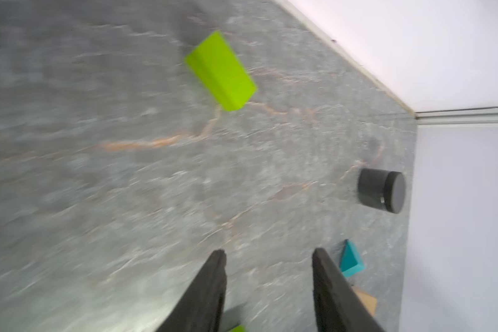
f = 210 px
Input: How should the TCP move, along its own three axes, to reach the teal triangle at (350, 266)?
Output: 14.3 cm right, 24.2 cm down and 16.3 cm forward
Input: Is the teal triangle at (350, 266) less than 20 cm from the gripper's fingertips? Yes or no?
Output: no
